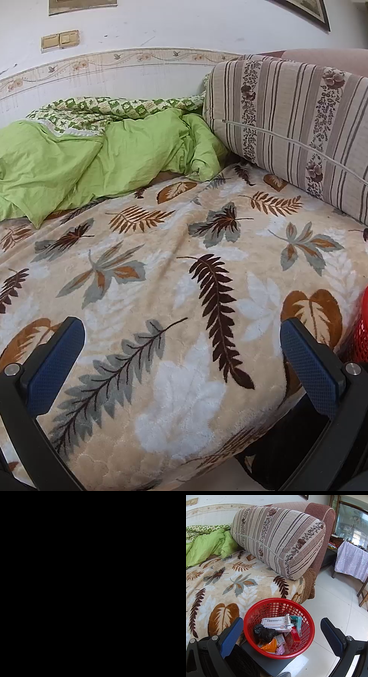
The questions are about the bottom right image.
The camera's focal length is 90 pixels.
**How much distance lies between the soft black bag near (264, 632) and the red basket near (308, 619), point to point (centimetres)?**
14.4 centimeters

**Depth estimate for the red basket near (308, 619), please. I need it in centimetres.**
27.4 centimeters

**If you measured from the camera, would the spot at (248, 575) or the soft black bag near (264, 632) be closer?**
The soft black bag near (264, 632)

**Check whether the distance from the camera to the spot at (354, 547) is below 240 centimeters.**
Yes

